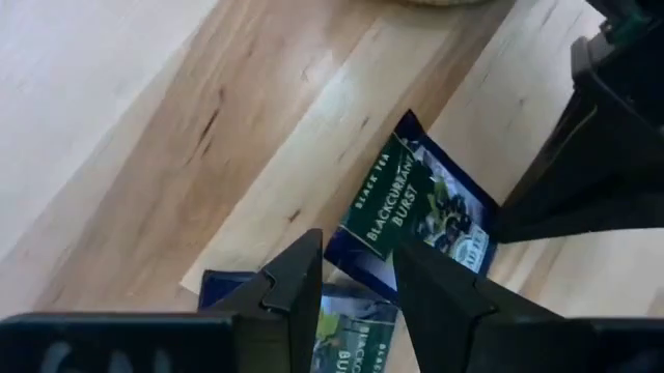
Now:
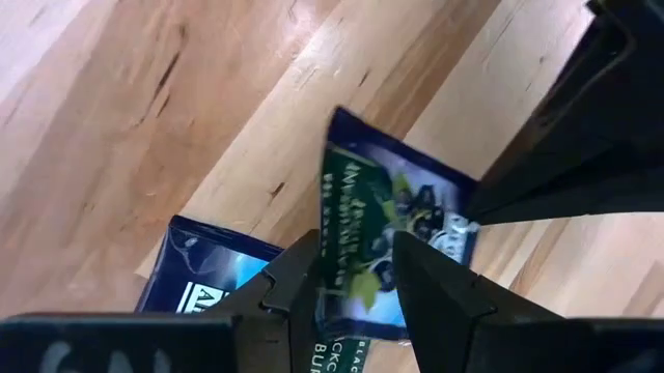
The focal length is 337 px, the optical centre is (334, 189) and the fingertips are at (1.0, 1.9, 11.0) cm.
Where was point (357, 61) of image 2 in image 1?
[357, 111]
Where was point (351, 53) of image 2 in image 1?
[352, 105]
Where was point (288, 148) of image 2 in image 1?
[303, 182]
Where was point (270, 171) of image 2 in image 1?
[287, 201]
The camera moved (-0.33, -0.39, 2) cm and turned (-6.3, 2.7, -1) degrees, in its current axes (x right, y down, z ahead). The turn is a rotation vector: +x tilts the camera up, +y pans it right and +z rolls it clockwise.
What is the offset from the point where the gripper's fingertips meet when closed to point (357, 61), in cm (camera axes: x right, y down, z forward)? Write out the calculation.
Same point in image 1: (357, 111)
Lens distortion: small
Corrected for the turn = (357, 111) rotated by (6.3, -2.7, 1) degrees = (343, 71)
Disparity in x = 343 - 357 = -14 px
Pixels from centre = 343 - 334 = 9 px
Depth = (focal length × move right - pixels from centre × move ahead) / disparity = (337 × (-0.33) - 9 × 2) / (-14) = (-111.21 - 18) / (-14) = -129.21 / (-14) = 9.2 cm
Right of the camera = (x - centre x) × depth / focal length = (357 - 334) × 9.2 / 337 = 0.6 cm
Down from the camera = (y - centre y) × depth / focal length = (61 - 189) × 9.2 / 337 = -3.5 cm
From the fingertips = (right, down, depth) - fingertips = (0.6, -3.5, 9.2) - (1.0, 1.9, 11.0) = (-0.4, -5.4, -1.8) cm
Between the fingers? no
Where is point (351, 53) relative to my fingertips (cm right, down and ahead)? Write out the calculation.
Same point in image 1: (352, 105)
Lens distortion: small
Corrected for the turn = (352, 105) rotated by (6.3, -2.7, 1) degrees = (338, 65)
Disparity in x = 338 - 351 = -13 px
Pixels from centre = 338 - 334 = 4 px
Depth = (focal length × move right - pixels from centre × move ahead) / disparity = (337 × (-0.33) - 4 × 2) / (-13) = (-111.21 - 8) / (-13) = -119.21 / (-13) = 9.2 cm
Right of the camera = (x - centre x) × depth / focal length = (351 - 334) × 9.2 / 337 = 0.5 cm
Down from the camera = (y - centre y) × depth / focal length = (53 - 189) × 9.2 / 337 = -3.7 cm
From the fingertips = (right, down, depth) - fingertips = (0.5, -3.7, 9.2) - (1.0, 1.9, 11.0) = (-0.5, -5.6, -1.8) cm
Between the fingers? no
